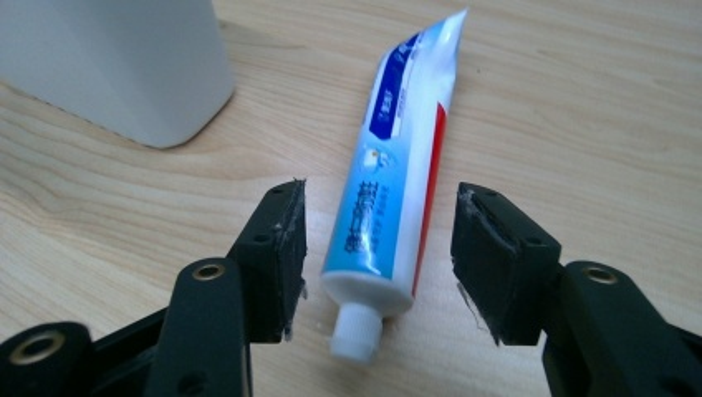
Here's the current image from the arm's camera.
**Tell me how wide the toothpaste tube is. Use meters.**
0.037 meters

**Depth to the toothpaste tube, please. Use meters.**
0.132 meters

